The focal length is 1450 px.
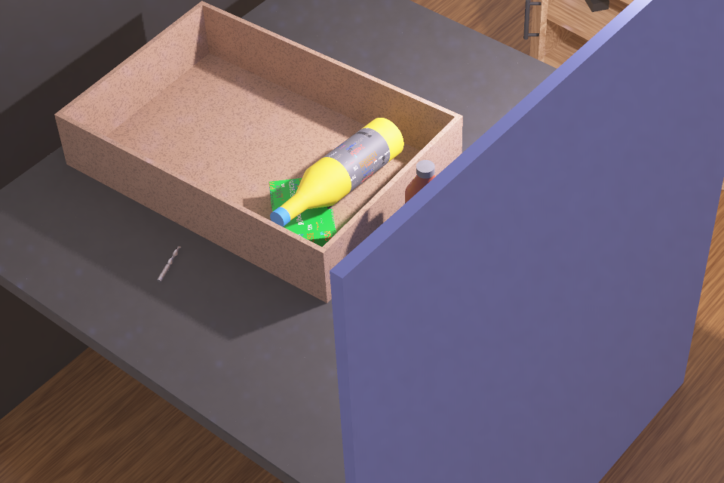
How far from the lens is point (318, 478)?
2.154 m

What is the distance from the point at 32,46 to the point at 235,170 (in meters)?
0.454

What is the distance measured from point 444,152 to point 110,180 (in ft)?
1.963

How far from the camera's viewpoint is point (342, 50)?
2856 millimetres

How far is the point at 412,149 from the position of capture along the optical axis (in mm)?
2645

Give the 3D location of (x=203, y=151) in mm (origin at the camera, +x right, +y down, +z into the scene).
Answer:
(-291, -165, 2661)

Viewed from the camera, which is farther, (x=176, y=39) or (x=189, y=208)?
(x=176, y=39)

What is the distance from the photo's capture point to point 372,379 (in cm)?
188.9

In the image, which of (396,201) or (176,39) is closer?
(396,201)

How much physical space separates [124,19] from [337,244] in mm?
805

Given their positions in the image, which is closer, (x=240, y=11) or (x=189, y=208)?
(x=189, y=208)

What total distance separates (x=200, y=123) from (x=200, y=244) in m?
0.315

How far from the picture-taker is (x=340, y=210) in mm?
2540

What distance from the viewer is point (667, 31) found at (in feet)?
7.045

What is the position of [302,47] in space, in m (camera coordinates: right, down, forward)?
(-0.109, -0.357, 2.675)

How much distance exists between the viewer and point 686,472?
2.962m

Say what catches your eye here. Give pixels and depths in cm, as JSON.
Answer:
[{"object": "bottle", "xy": [343, 169], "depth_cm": 246.0}]

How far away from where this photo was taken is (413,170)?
8.059ft
